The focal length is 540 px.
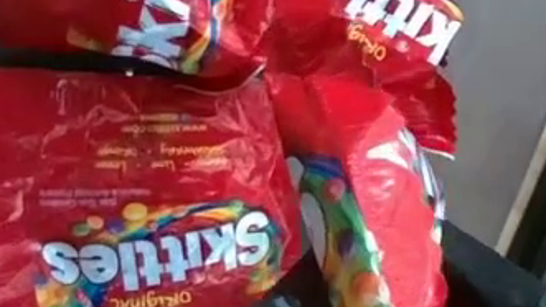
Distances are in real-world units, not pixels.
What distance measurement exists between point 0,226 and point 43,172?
0.050ft

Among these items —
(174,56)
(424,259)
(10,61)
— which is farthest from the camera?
(10,61)

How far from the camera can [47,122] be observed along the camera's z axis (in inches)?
5.25

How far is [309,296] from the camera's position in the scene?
7.2 cm

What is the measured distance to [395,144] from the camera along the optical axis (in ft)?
0.262

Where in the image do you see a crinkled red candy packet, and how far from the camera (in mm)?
(363, 251), 72 mm

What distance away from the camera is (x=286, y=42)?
4.54 inches

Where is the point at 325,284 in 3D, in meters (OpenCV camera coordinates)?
(0.008, 0.018, 0.075)

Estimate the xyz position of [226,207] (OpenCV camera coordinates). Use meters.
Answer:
(-0.012, 0.014, 0.148)

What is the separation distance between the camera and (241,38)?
0.114 metres

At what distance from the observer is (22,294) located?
13.5 centimetres

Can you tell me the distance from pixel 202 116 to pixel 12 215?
0.049m

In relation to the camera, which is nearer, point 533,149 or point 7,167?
point 7,167

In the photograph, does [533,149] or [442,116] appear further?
[533,149]

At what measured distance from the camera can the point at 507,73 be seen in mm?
190

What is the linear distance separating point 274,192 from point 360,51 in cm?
4.7

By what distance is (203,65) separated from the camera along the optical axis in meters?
0.115

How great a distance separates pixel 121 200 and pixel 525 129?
14.7cm
